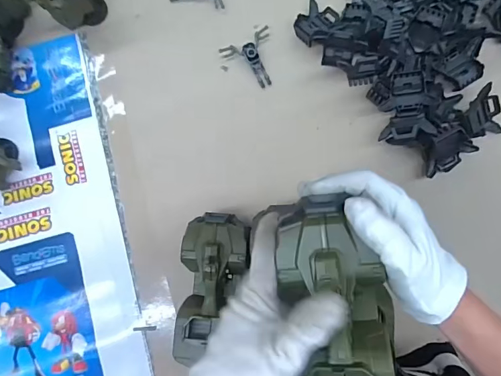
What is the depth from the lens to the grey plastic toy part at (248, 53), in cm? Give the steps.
Opposite edges: (264, 26), (264, 89)
Real size across the line of sight ≈ 8.8 cm
Size in the image = 89 - 26 = 63 px
Focal length ≈ 400 px
Depth = focal length * real size / size in the image = 400 * 8.8 / 63 = 55.9 cm
